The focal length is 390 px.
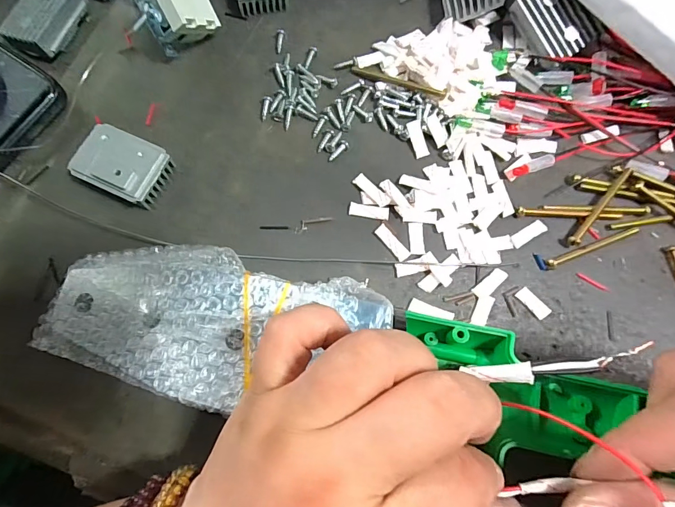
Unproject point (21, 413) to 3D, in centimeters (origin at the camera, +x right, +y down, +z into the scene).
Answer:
(-15.2, 7.7, 17.5)

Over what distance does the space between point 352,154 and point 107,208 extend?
138mm

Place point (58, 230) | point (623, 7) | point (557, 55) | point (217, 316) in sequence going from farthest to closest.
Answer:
point (557, 55), point (623, 7), point (58, 230), point (217, 316)

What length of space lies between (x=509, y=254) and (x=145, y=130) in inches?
8.38

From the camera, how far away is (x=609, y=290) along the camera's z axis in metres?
0.214

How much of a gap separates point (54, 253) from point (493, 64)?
0.269 metres

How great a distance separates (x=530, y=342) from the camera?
0.202m

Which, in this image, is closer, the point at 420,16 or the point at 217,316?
the point at 217,316

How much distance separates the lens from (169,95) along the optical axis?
0.228 meters

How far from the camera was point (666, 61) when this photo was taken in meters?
0.218

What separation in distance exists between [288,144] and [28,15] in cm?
17.1

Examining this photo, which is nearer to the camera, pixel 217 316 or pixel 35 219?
pixel 217 316

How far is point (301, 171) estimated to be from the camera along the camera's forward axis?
0.219 m

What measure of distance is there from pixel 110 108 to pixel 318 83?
0.122m

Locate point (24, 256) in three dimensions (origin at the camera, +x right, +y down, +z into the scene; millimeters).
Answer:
(-161, 1, 189)

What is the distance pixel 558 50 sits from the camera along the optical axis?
238mm

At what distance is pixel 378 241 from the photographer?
0.208m

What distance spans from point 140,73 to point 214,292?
15.3 cm

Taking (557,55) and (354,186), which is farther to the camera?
(557,55)

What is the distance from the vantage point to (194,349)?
6.52 inches

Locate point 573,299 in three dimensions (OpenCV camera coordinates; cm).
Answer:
(12.1, 2.4, 21.1)

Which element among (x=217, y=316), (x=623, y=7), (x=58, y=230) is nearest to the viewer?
(x=217, y=316)

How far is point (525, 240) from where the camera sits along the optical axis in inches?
8.49
